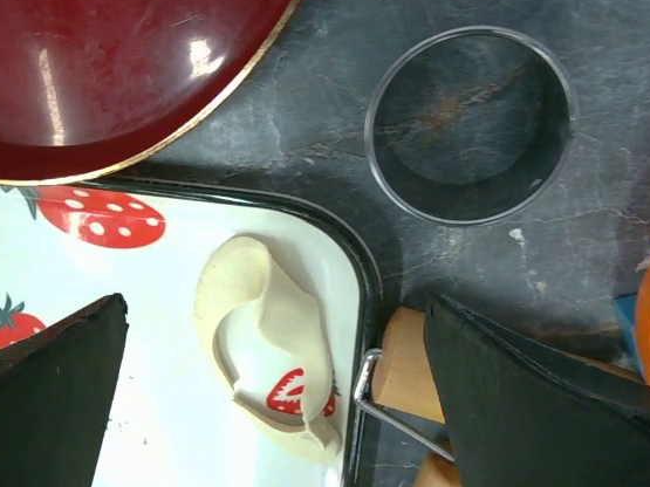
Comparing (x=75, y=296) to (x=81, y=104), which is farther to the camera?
(x=75, y=296)

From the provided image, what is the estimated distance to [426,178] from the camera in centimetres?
19.8

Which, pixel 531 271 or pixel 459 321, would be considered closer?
pixel 459 321

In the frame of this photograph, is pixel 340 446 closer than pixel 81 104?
No

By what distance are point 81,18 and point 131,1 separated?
2.4cm

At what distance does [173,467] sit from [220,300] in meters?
0.137

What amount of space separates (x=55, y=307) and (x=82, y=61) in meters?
0.133

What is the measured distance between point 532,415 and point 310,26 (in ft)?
0.483

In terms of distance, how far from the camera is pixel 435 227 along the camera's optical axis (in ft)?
0.677

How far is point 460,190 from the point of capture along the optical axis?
19.5cm

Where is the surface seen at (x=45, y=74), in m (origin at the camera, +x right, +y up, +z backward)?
(-0.118, 0.072, -0.203)

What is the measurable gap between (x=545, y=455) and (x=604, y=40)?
0.141m

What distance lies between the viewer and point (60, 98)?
0.207 meters

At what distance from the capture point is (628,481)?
2.62 inches

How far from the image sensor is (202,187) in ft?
0.653

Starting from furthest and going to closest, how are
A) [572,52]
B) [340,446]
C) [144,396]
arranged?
[144,396] → [340,446] → [572,52]

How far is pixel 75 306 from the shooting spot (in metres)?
0.256

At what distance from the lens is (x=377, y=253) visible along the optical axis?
0.706 feet

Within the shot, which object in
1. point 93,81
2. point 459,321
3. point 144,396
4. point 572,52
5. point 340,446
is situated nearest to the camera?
point 459,321

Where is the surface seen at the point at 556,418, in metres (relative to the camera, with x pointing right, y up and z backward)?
(0.036, -0.027, -0.082)

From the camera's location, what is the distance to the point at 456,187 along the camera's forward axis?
0.196 metres

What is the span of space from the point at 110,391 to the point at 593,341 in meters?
0.186

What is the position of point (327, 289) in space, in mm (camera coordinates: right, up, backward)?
(1, -20, -219)
